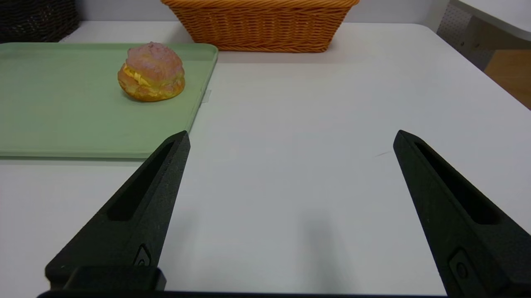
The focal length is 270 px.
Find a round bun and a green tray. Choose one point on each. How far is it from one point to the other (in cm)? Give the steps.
Round bun: pixel (152, 71), depth ≈ 31.5 cm
Green tray: pixel (71, 117), depth ≈ 31.4 cm
Gap across the image ≈ 11.0 cm
Depth gap = 31.5 − 31.4 = 0.1 cm
Distance = √(gap across the image² + depth gap²) = √(11.0² + 0.1²) = 11.0 cm
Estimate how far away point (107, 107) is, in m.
0.33
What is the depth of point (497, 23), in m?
0.58
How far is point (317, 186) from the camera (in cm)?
24.0
